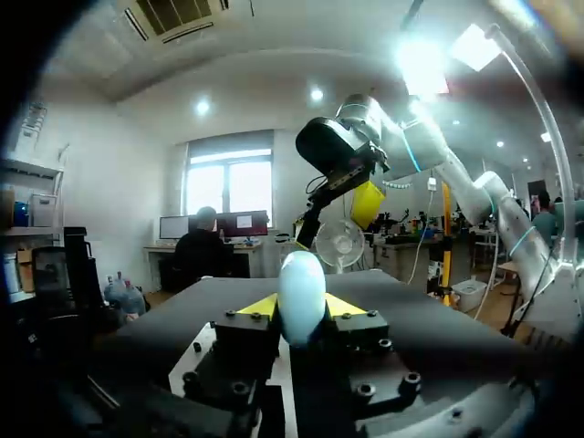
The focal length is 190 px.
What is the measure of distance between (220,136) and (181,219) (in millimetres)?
1498

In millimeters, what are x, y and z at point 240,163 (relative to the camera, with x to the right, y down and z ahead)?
(-965, -956, 2890)

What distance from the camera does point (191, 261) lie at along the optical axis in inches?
57.10

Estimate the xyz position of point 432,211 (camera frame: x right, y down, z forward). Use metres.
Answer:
(2.192, -0.197, 2.630)

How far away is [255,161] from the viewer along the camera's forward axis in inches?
113.10

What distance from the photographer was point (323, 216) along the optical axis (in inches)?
108.67

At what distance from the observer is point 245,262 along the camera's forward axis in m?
2.082

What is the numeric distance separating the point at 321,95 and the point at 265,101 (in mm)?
721

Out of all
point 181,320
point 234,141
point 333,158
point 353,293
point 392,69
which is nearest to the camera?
point 333,158

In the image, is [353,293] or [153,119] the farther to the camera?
[153,119]

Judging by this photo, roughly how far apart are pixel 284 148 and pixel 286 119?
1.515ft

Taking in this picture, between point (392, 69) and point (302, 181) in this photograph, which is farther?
point (302, 181)

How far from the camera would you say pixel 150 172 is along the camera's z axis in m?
2.210

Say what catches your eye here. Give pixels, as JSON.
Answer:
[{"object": "case", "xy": [301, 285]}]

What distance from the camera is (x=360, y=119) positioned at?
0.876 feet

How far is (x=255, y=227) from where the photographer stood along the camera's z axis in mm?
2428

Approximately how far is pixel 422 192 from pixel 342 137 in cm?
316.1

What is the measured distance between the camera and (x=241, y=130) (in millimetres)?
2691
